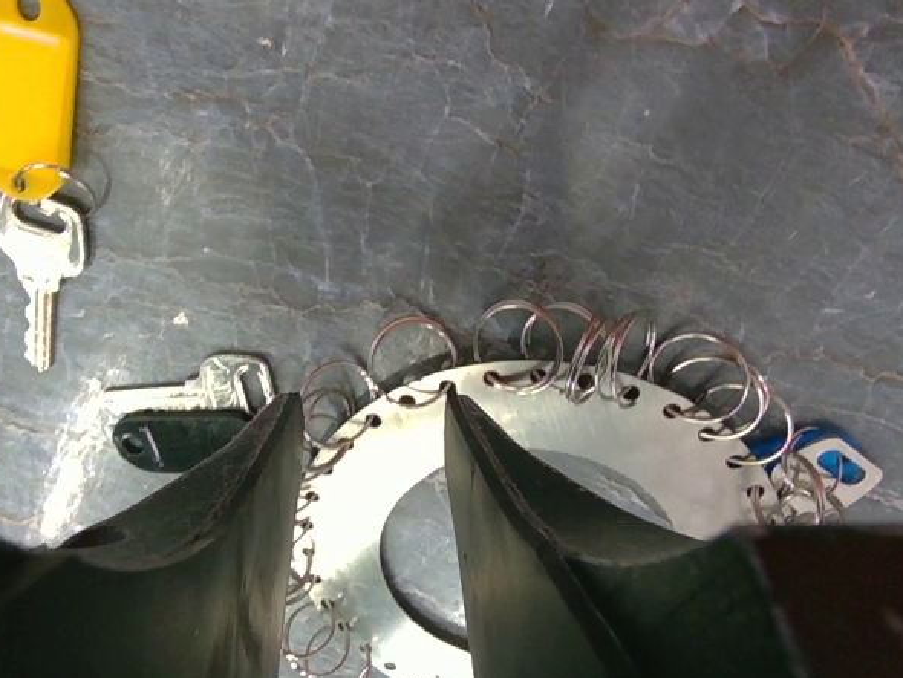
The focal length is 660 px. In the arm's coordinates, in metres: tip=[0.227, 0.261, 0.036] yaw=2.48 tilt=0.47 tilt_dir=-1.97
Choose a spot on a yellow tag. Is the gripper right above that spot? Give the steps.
Yellow tag: pixel (25, 28)
Where the gripper would land: (385, 359)
Gap right in the picture ≈ -0.077 m
Gap up in the picture ≈ 0.079 m
Picture right, in the arm's axes = (cos(yaw), sin(yaw)) = (cos(2.48), sin(2.48)) = (-0.789, 0.614)
Picture up, in the arm's axes = (-sin(yaw), cos(yaw)) = (-0.614, -0.789)
Move = gap right × picture right + gap up × picture up = -0.077 × (-0.789, 0.614) + 0.079 × (-0.614, -0.789) = (0.012, -0.110) m
New position = tip + move = (0.227, 0.261) + (0.012, -0.110) = (0.239, 0.151) m
Distance to move = √(0.012² + (-0.110)²) = 0.111 m
Lined up (within 0.02 m)? 0.111 ≥ 0.02, so no
